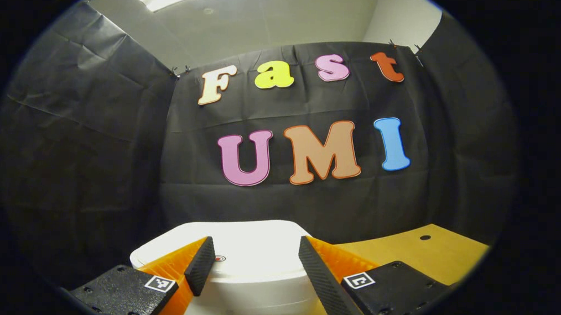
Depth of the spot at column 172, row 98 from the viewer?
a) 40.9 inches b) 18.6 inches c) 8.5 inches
a)
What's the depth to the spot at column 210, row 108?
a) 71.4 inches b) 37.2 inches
b)
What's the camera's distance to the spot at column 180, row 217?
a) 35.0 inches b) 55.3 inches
a)
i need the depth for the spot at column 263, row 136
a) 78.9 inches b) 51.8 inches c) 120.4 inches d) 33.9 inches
d)
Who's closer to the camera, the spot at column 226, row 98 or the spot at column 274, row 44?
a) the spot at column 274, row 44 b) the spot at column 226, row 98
b)
